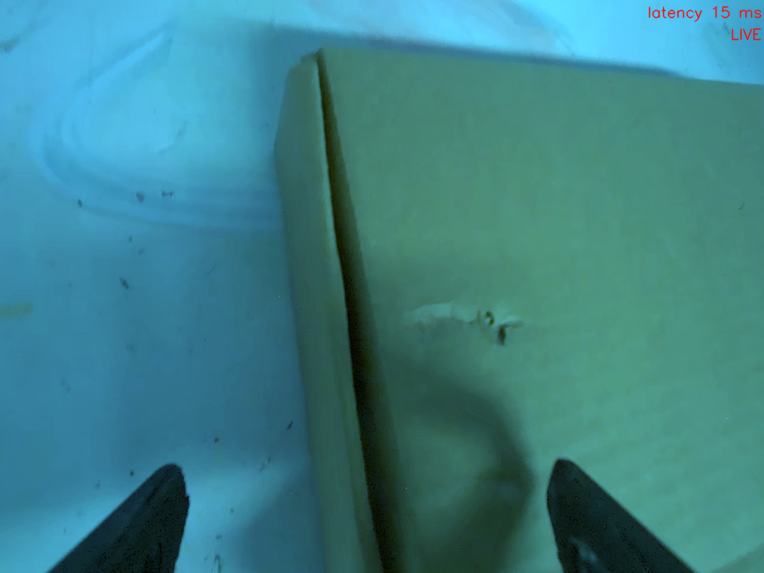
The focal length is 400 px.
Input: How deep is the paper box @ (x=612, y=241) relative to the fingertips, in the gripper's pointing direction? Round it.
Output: 6 cm
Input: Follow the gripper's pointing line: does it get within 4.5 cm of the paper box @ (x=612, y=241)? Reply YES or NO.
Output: NO
